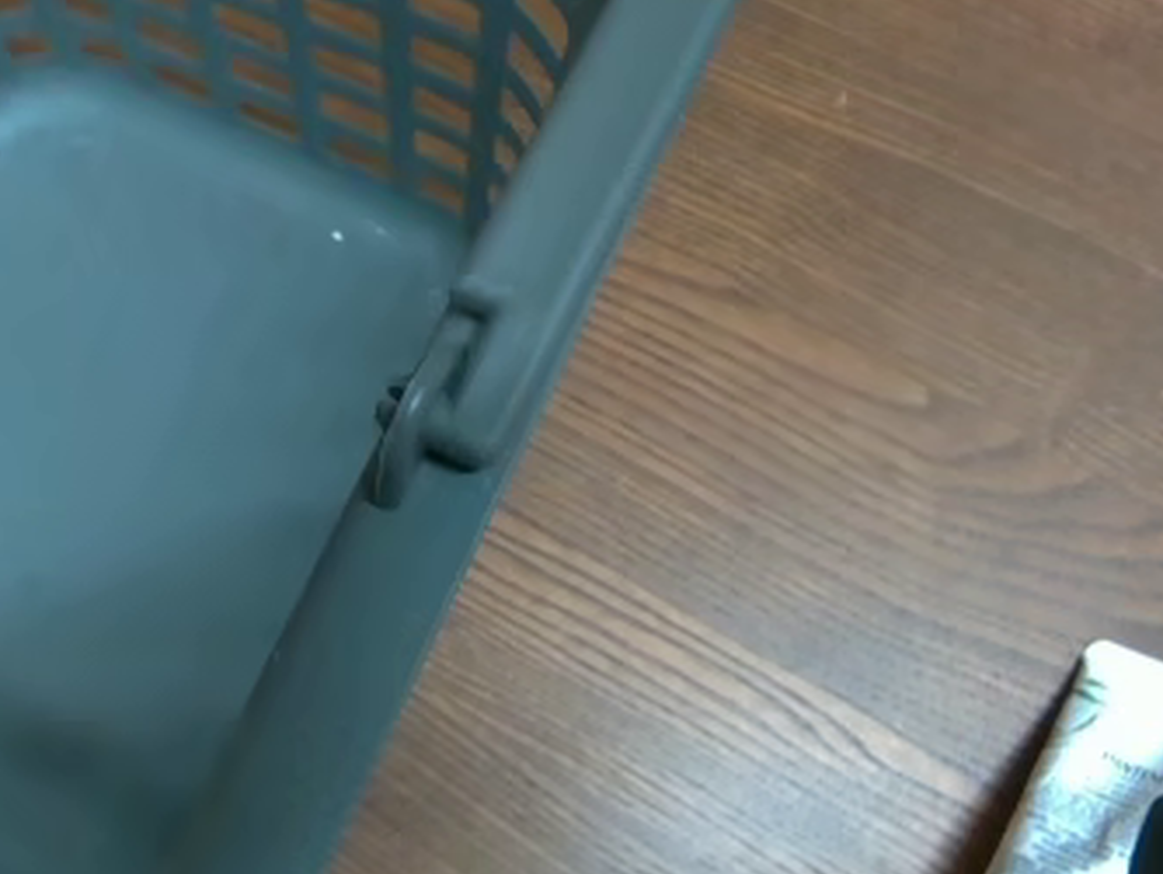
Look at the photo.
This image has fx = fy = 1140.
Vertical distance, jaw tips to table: 31.0 cm.
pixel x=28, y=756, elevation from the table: 2.6 cm.
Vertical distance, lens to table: 41.0 cm.
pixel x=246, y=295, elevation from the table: 2.7 cm.
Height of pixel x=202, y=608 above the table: 2.5 cm.
